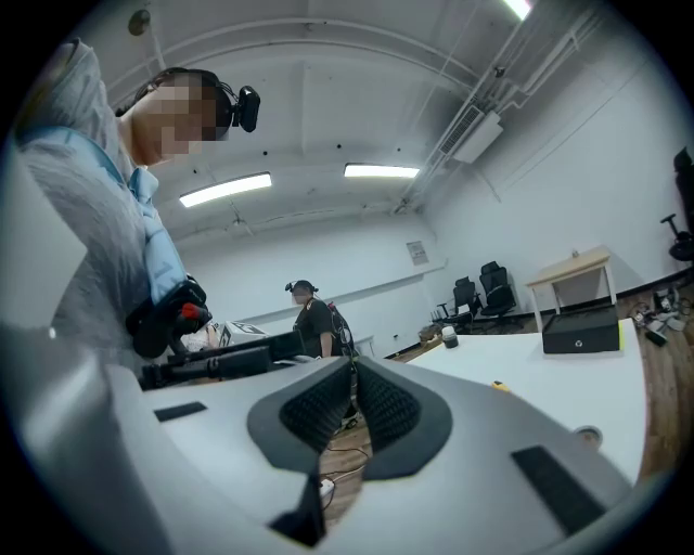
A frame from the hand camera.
> Checking: how far is the spot at pixel x=220, y=155 from my camera right now?
1.48 meters
> How far from the camera would you say the spot at pixel x=441, y=177 is?
2.81 meters
> The spot at pixel x=429, y=157 from the spot at pixel x=243, y=282, distance?
3.73 meters
> I need to know which is nearer the camera, the spot at pixel x=243, y=282 or the spot at pixel x=364, y=339.
the spot at pixel x=364, y=339
> Tell me how far it is between the spot at pixel x=412, y=347 and the spot at pixel x=220, y=155.
4.49 meters
> What's the 3D distance the spot at pixel x=441, y=177 to the spot at pixel x=330, y=172?
2.31 meters
